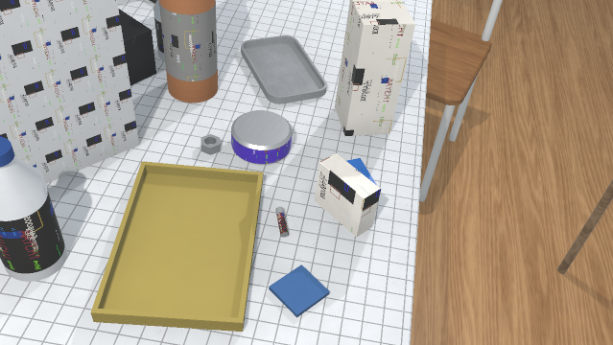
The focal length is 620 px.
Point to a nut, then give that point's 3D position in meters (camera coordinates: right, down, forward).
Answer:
(208, 147), at (-0.135, -0.035, 0.870)

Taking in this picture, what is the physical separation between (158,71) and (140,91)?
0.058 m

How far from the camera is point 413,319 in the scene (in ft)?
5.953

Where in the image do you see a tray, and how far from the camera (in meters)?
[283, 69], 1.035 meters

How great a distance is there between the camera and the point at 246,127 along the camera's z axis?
873 millimetres

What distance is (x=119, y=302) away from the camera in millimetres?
694

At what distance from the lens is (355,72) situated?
850 mm

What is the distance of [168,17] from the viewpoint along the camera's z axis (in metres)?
0.864

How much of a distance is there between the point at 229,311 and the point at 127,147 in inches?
11.93

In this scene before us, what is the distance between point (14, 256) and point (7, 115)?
0.533 feet

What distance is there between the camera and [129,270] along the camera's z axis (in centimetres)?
72.5

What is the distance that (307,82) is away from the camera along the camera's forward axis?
1.015 metres

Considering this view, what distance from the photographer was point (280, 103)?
38.33 inches

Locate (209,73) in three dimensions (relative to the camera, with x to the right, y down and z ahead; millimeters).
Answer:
(-143, -147, 935)

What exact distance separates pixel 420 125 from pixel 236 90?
296 mm

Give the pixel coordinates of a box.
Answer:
[372,63]

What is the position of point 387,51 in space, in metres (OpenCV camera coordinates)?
(0.109, -0.164, 0.834)
